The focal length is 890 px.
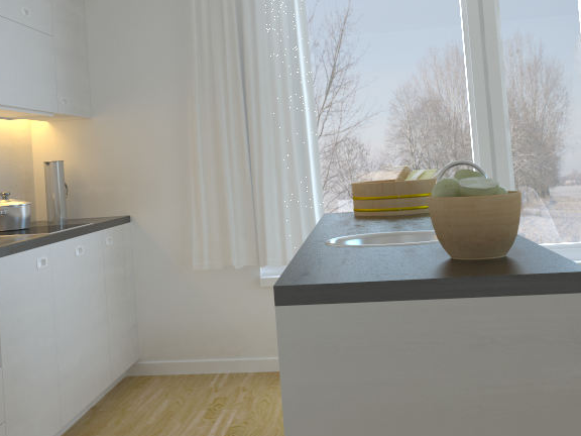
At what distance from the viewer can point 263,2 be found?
5.09 meters

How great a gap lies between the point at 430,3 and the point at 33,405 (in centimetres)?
313

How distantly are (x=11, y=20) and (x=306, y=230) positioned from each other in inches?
80.2

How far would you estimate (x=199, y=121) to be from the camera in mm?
5180

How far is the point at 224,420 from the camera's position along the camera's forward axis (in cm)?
434

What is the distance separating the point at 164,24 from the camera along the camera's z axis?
17.1 ft

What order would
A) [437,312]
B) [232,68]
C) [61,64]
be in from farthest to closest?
[232,68] → [61,64] → [437,312]

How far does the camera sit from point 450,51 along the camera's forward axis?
519 cm

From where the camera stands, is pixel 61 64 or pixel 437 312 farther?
pixel 61 64

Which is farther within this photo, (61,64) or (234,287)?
(234,287)

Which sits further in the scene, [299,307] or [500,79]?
[500,79]

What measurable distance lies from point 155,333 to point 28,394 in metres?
1.76

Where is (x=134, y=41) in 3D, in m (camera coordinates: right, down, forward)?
(-0.93, -1.05, 5.24)

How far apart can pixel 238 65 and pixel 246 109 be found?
0.86ft

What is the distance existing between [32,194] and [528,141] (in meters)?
2.92

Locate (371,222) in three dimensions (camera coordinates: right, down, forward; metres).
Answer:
(0.30, 0.01, 3.39)

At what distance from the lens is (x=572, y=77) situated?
5.15m

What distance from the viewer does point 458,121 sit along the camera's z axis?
521 centimetres

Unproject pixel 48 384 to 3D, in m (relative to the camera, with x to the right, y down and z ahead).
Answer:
(-1.04, 0.71, 3.83)

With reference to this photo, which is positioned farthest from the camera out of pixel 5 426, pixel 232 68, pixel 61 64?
pixel 232 68

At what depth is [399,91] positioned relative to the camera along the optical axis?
17.1 ft

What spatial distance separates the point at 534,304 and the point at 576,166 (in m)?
3.63

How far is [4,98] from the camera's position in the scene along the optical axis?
396 centimetres
